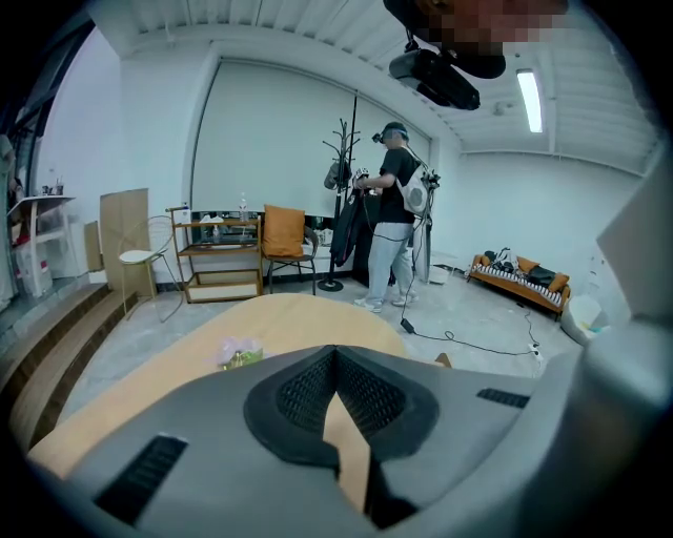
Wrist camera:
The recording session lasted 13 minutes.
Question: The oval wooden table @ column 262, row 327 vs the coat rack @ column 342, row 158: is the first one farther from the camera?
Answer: No.

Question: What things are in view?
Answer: There is a wooden table, a shelf, chairs, a coat rack, a sofa and a standing person in a cap.

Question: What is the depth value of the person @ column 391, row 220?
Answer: 1.12 m.

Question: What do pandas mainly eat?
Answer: Bamboo.

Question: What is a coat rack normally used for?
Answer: Hanging coats and bags.

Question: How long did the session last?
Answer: The session lasted 13 minutes.

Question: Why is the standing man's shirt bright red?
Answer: It isn't red; it's black.

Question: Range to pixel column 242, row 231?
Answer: 1.55 m.

